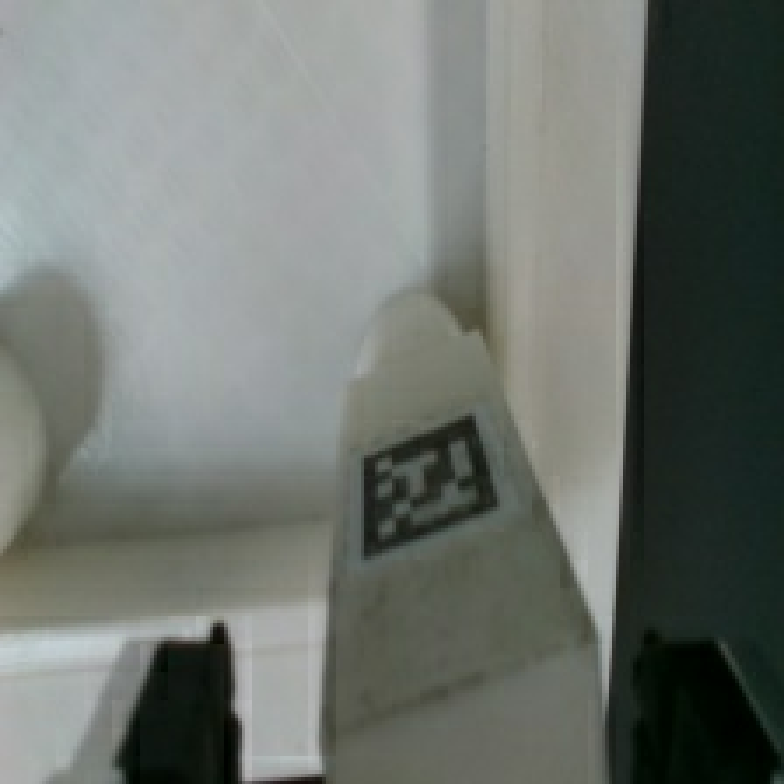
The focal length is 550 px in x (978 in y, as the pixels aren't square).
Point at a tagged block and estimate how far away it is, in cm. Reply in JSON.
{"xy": [439, 526], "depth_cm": 7.9}
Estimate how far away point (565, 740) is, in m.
0.062
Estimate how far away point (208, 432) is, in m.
0.150
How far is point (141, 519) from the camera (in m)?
0.153
